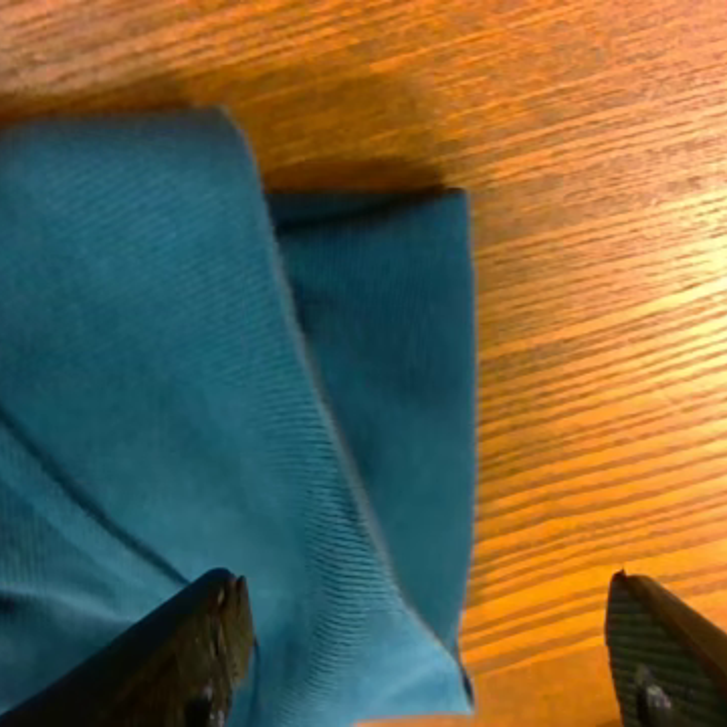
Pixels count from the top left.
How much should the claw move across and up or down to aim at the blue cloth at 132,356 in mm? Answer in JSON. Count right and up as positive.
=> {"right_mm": -70, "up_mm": 9}
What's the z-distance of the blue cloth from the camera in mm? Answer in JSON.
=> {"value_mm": 153}
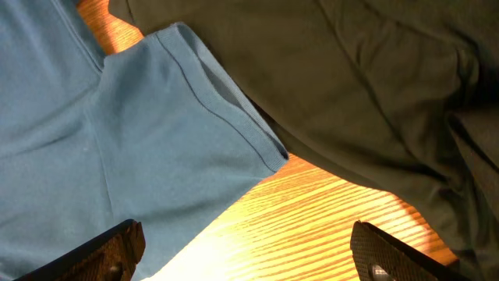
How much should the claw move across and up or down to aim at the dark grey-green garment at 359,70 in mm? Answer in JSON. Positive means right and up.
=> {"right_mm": 102, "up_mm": 33}
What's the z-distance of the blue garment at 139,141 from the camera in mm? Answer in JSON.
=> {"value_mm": 260}
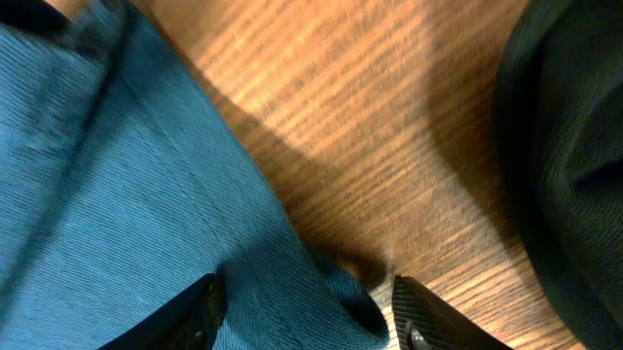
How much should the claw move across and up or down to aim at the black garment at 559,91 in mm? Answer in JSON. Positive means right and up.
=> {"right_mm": 50, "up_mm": 60}
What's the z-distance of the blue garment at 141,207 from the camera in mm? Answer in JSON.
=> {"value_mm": 99}
